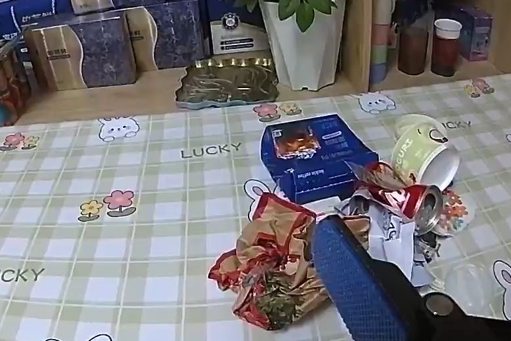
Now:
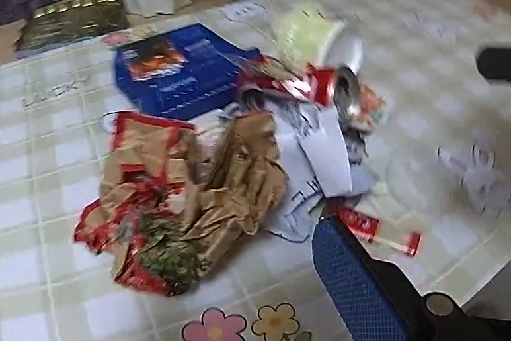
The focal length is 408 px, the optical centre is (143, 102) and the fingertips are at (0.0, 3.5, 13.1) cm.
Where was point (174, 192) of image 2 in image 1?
[291, 260]
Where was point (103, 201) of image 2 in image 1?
[238, 253]
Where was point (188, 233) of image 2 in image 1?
[294, 290]
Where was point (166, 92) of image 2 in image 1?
[300, 178]
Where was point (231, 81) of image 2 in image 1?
[351, 177]
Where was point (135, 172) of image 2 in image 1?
[267, 240]
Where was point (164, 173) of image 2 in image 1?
[287, 244]
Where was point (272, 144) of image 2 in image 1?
[364, 240]
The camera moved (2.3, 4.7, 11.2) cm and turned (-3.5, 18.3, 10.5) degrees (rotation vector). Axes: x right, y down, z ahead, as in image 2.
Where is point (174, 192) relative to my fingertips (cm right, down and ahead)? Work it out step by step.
Same point in image 1: (291, 260)
Lens distortion: too large to triangulate
Depth by eye ≈ 25.0 cm
Right of the camera = (x - centre x) × depth / focal length = (174 - 143) × 25.0 / 408 = 1.9 cm
Down from the camera = (y - centre y) × depth / focal length = (192 - 102) × 25.0 / 408 = 5.5 cm
From the fingertips = (right, down, depth) - fingertips = (1.9, 5.5, 25.0) - (0.0, 3.5, 13.1) = (1.9, 2.0, 11.9) cm
Between the fingers? no
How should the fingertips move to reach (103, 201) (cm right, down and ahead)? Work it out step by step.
Same point in image 1: (238, 253)
Lens distortion: too large to triangulate
Depth by eye ≈ 29.8 cm
Right of the camera ≈ -3.0 cm
Down from the camera ≈ 7.4 cm
From the fingertips = (right, down, depth) - fingertips = (-3.0, 7.4, 29.8) - (0.0, 3.5, 13.1) = (-3.0, 3.9, 16.7) cm
Between the fingers? no
